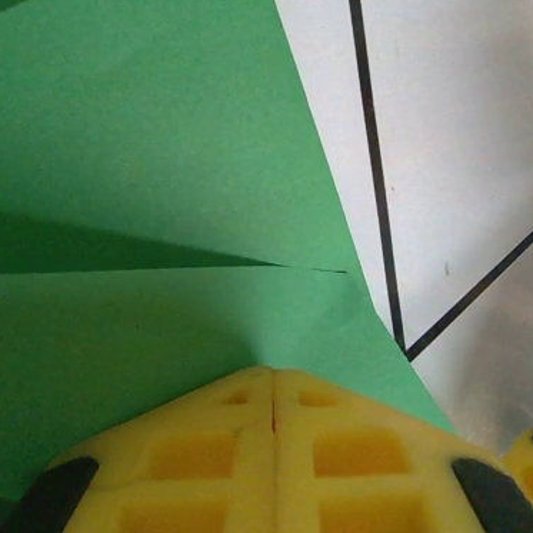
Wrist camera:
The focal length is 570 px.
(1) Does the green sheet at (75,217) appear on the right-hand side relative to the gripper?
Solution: No.
